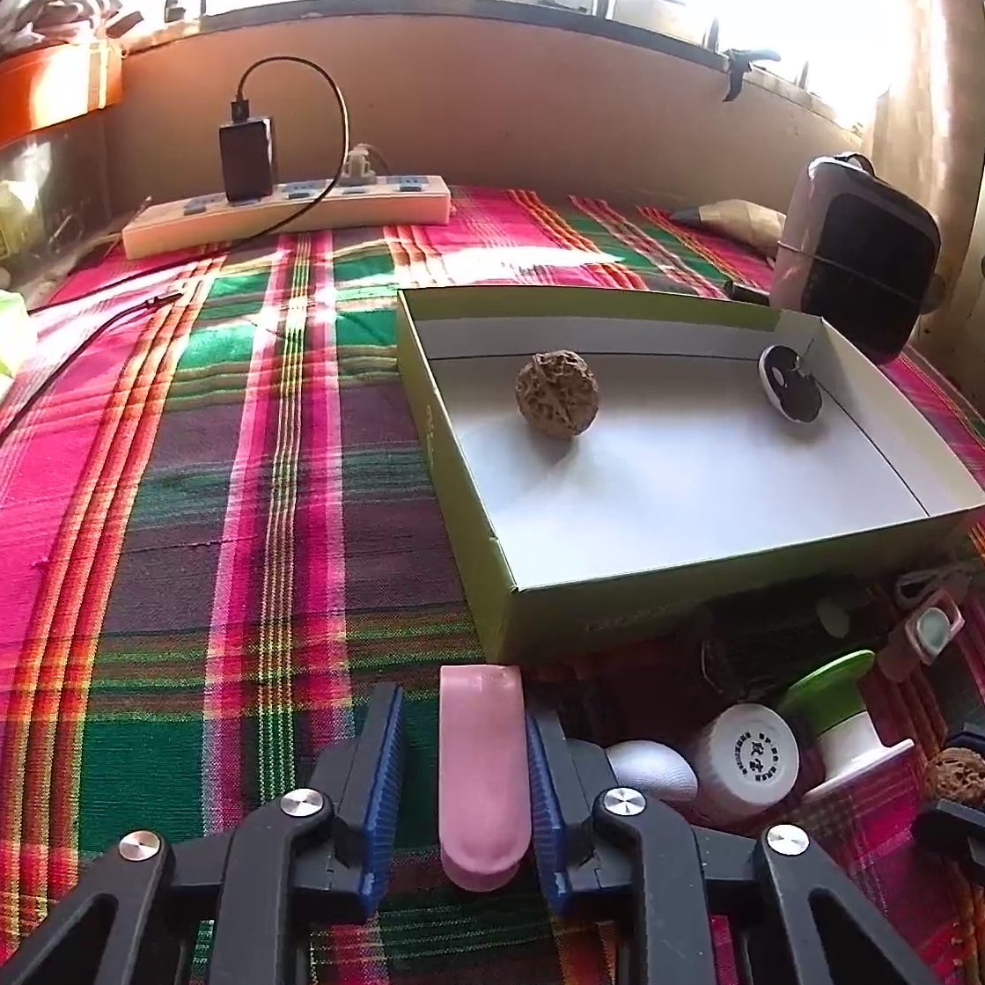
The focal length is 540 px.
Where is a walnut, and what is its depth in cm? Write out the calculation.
Location: (558, 398)
Edges: (516, 394), (598, 394)
Size in the image = 598 - 516 = 82 px
Physical size ≈ 2.9 cm
Distance = focal length × physical size / size in the image = 540 × 2.9 / 82 = 19.1 cm
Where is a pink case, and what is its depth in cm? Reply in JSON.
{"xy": [485, 815], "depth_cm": 9.7}
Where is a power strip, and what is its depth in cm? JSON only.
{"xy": [402, 199], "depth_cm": 33.0}
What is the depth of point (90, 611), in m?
0.14
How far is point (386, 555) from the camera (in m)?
0.16
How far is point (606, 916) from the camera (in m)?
0.07
